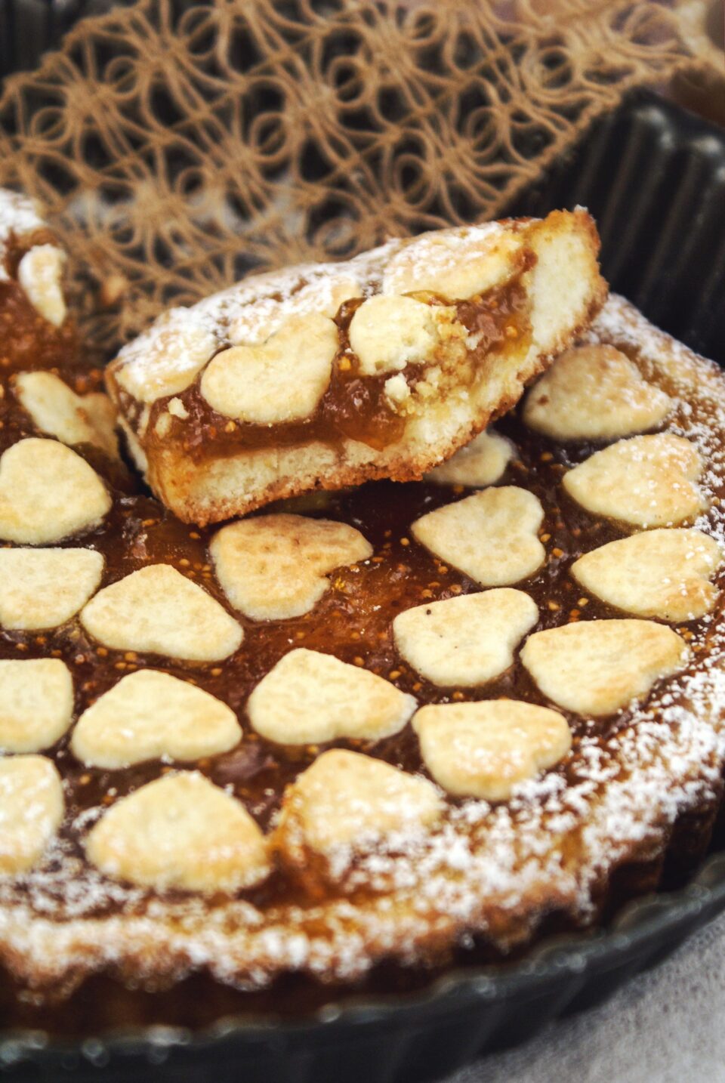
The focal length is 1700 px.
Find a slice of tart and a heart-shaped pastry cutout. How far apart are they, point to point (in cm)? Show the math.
Slice of tart: at (350, 362), depth ≈ 33.8 cm
Heart-shaped pastry cutout: at (179, 838), depth ≈ 28.6 cm
Offset across the image ≈ 9.0 cm
Depth offset = 33.8 - 28.6 = 5.2 cm
Total distance = sqrt(offset across the image^2 + depth offset^2) = sqrt(9.0^2 + 5.2^2) = 10.4 cm
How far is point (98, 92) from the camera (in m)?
0.479
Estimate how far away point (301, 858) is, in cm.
28.7
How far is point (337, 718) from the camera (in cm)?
30.4
